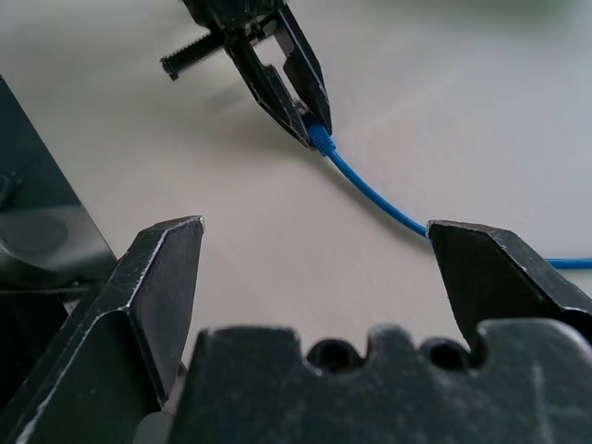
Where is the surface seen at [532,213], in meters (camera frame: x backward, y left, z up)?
(-0.185, -0.122, 0.003)

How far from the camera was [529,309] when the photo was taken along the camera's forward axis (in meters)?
0.063

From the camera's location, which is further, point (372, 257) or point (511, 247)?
point (372, 257)

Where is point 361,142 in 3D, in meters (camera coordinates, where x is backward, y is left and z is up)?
(-0.215, -0.040, 0.045)

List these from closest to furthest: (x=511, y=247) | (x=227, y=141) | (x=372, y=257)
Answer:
(x=511, y=247) < (x=372, y=257) < (x=227, y=141)

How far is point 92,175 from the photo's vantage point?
0.769 ft

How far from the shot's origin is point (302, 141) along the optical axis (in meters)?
0.214

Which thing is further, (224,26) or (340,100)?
(340,100)

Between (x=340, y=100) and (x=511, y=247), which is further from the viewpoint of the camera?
(x=340, y=100)

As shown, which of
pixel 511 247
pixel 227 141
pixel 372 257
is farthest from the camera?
pixel 227 141

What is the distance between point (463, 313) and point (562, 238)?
132mm

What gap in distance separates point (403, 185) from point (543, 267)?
0.140m

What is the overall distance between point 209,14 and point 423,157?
13.8cm

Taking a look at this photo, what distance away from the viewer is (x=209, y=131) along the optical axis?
227 mm

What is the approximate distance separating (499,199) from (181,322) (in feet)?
0.574

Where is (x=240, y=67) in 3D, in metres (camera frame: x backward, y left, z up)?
(-0.200, 0.028, 0.083)

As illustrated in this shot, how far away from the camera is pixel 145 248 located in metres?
0.071

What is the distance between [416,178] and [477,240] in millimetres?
131

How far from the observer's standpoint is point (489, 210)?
189 millimetres

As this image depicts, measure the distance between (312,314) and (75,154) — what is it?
0.620 ft

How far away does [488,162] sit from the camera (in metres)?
0.200

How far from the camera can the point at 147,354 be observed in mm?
62

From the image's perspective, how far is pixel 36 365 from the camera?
51mm
